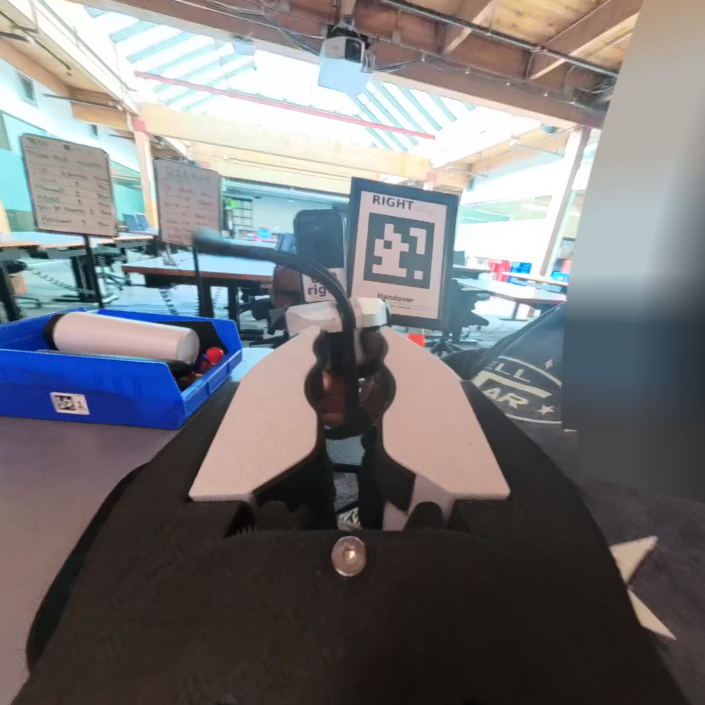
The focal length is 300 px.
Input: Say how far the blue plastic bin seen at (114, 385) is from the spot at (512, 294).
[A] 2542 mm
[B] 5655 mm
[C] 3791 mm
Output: A
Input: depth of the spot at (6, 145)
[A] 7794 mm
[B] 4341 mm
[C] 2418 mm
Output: B
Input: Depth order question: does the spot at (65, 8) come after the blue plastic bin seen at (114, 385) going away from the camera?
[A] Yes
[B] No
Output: A
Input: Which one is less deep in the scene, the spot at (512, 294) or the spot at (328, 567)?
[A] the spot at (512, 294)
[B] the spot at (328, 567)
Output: B
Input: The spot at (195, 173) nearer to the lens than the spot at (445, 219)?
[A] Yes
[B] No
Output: B
